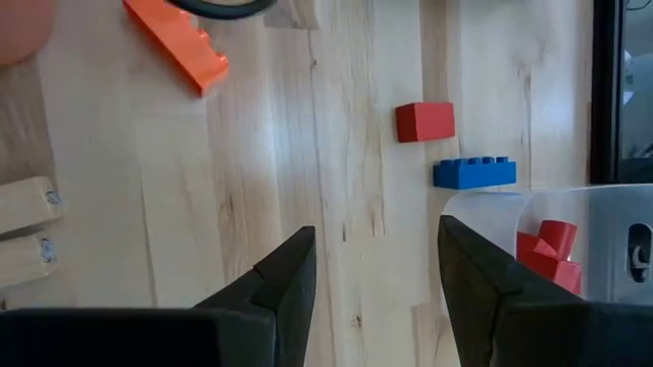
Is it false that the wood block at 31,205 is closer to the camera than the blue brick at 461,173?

no

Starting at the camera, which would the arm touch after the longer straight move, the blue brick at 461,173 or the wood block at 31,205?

the blue brick

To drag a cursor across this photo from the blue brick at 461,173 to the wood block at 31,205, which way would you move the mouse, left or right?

left

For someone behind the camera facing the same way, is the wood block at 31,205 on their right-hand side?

no

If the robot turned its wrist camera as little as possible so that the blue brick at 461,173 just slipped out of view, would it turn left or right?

left

